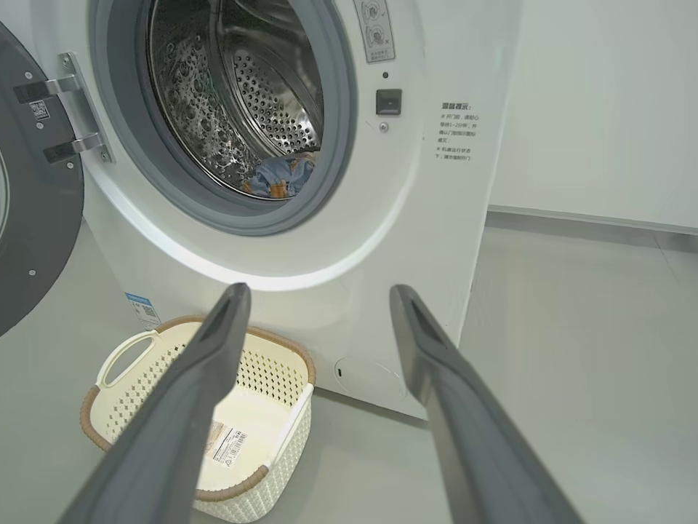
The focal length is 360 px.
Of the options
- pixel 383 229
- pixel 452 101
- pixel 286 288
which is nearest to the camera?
pixel 452 101

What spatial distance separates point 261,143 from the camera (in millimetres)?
733

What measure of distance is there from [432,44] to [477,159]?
9.1 cm

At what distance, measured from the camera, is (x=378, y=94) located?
0.298 m

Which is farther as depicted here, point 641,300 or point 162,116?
point 641,300

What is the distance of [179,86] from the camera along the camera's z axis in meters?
0.569

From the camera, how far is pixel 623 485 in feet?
1.608

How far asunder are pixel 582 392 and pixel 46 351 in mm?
993

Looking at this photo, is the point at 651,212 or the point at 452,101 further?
the point at 651,212

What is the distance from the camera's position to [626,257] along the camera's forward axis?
2.897ft

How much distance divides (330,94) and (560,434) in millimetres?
557

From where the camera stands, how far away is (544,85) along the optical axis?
30.16 inches

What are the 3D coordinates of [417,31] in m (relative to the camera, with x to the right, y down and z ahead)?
(0.048, -0.164, 0.259)

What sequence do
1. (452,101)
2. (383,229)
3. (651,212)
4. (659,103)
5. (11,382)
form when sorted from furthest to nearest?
1. (651,212)
2. (659,103)
3. (11,382)
4. (383,229)
5. (452,101)

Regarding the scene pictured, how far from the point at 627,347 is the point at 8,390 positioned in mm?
1128

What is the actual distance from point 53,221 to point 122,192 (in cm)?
9.5

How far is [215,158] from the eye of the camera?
63.0 cm

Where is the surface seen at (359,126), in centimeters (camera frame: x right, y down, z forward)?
(0.9, -12.0, 32.1)

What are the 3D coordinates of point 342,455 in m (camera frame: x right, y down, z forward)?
(-0.011, 0.274, 0.511)

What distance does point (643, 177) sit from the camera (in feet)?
2.710

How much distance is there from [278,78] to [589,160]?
0.685m

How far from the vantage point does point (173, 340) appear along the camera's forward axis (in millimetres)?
534

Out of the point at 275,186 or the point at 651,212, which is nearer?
the point at 275,186
